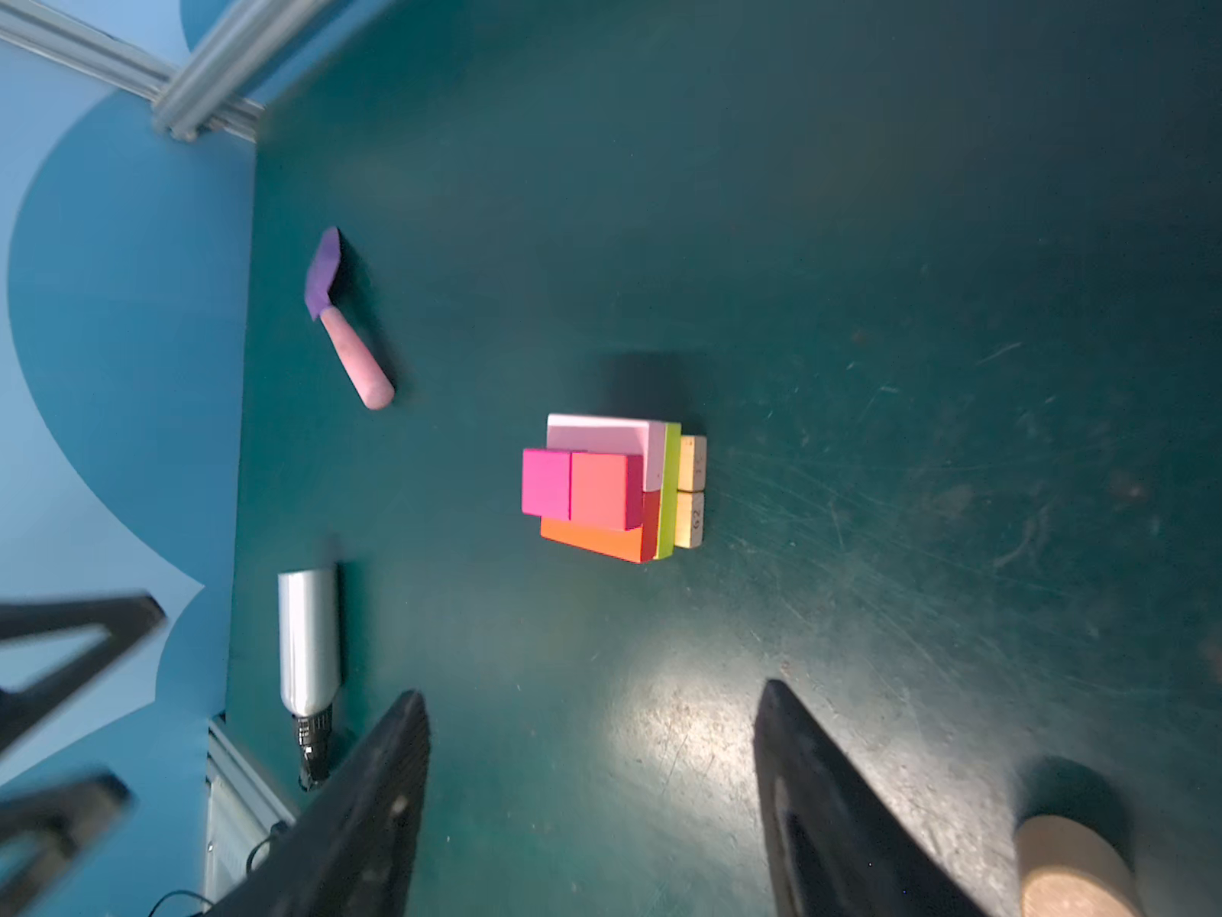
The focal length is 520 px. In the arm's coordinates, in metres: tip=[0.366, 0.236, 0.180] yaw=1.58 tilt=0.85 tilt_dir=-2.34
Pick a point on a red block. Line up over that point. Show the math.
Red block: at (606, 475)
Where the gripper would land: (813, 573)
Gap right in the picture ≈ -0.068 m
Gap up in the picture ≈ 0.040 m
Picture right, in the arm's axes = (cos(yaw), sin(yaw)) = (cos(1.58), sin(1.58)) = (-0.009, 1.000)
Picture up, in the arm's axes = (-sin(yaw), cos(yaw)) = (-1.000, -0.009)
Move = gap right × picture right + gap up × picture up = -0.068 × (-0.009, 1.000) + 0.040 × (-1.000, -0.009) = (-0.039, -0.068) m
Goal = tip + move = (0.366, 0.236) + (-0.039, -0.068) = (0.327, 0.168) m
Distance to move = √((-0.039)² + (-0.068)²) = 0.078 m
Lined up to begin with (within 0.02 m)? 0.078 ≥ 0.02, so no
